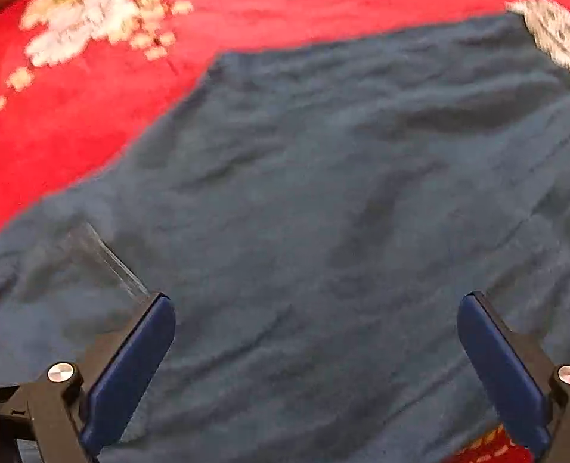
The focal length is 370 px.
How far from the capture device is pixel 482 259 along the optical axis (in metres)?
0.132

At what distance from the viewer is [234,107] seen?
0.185m

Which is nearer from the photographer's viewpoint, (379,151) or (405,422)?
(405,422)

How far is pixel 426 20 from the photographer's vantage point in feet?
0.788

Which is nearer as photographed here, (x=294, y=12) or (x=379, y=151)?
(x=379, y=151)

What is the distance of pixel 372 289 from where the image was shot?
136mm

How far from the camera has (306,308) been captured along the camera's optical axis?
0.137m

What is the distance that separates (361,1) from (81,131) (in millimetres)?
247

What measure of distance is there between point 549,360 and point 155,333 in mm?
106

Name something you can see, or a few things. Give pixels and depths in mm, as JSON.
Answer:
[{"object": "pants", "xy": [344, 207], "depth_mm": 152}]

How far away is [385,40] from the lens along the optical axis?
0.212m

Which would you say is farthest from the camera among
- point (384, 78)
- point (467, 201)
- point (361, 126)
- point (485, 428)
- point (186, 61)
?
point (186, 61)

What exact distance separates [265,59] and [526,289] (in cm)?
18.8

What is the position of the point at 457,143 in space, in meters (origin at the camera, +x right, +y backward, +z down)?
(0.084, -0.162, -0.042)

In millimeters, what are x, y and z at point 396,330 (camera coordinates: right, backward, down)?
(41, -128, 37)

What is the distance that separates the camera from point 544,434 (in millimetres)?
54

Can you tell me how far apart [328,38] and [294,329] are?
205 mm

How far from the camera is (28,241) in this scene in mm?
161
